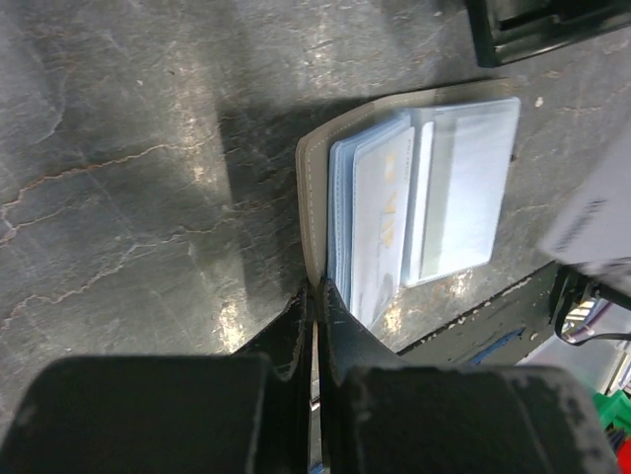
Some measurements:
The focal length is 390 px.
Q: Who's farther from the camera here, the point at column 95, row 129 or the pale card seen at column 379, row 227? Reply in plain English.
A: The pale card seen at column 379, row 227 lies farther out.
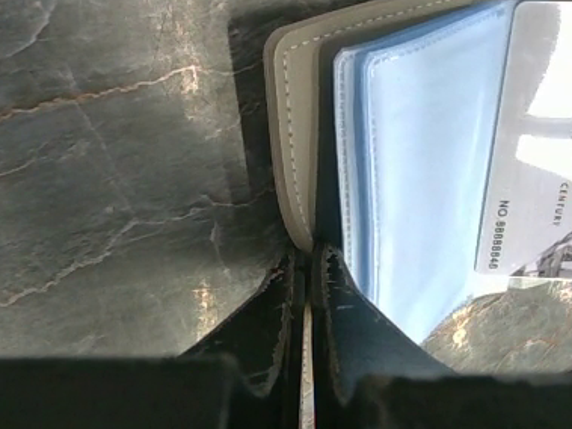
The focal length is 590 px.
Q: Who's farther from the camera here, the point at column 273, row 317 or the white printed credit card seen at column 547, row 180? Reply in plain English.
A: The white printed credit card seen at column 547, row 180 lies farther out.
